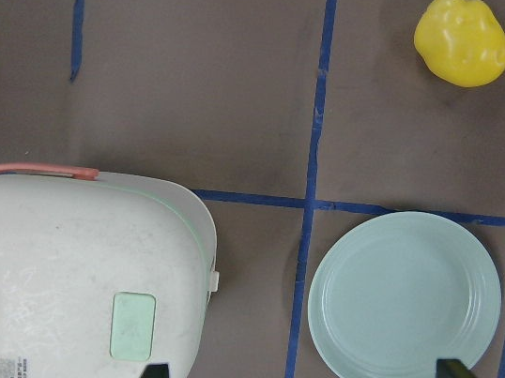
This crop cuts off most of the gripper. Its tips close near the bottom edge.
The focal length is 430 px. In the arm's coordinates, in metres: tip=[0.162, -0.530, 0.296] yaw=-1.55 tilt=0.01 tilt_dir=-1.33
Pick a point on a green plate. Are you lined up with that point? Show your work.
Green plate: pixel (406, 292)
Spot straight below the gripper: (276, 242)
Offset right in the image ≈ 0.139 m
Offset up in the image ≈ -0.056 m
Image right, in the arm's axes = (cos(yaw), sin(yaw)) = (cos(-1.55), sin(-1.55)) = (0.021, -1.000)
Image up, in the arm's axes = (-sin(yaw), cos(yaw)) = (1.000, 0.021)
Move = offset right × image right + offset up × image up = 0.139 × (0.021, -1.000) + (-0.056) × (1.000, 0.021) = (-0.053, -0.140) m
New position = tip + move = (0.162, -0.530) + (-0.053, -0.140) = (0.109, -0.670) m
Length of the move = √((-0.053)² + (-0.140)²) = 0.150 m
Lined up (within 0.02 m)? 0.150 ≥ 0.02, so no
